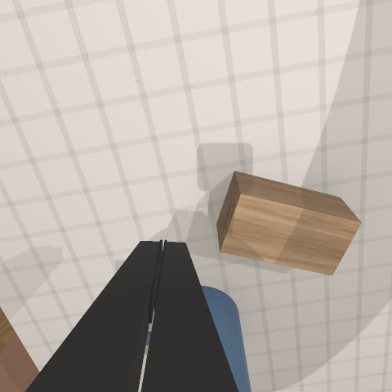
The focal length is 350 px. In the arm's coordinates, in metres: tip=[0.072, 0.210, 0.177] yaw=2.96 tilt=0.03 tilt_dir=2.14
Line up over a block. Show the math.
Block: pixel (285, 224)
Spot straight below the gripper: (174, 153)
Error right in the picture ≈ 0.066 m
Error up in the picture ≈ -0.029 m
Picture right, in the arm's axes = (cos(yaw), sin(yaw)) = (cos(2.96), sin(2.96)) = (-0.984, 0.181)
Picture up, in the arm's axes = (-sin(yaw), cos(yaw)) = (-0.181, -0.984)
Move = error right * picture right + error up * picture up = 0.066 * (-0.984, 0.181) + (-0.029) * (-0.181, -0.984) = (-0.060, 0.040) m
Target = tip + move = (0.072, 0.210) + (-0.060, 0.040) = (0.012, 0.250) m
Length of the move = sqrt((-0.060)^2 + 0.040^2) = 0.072 m
Lined up before moving (within 0.02 m)? 0.072 >= 0.02, so no
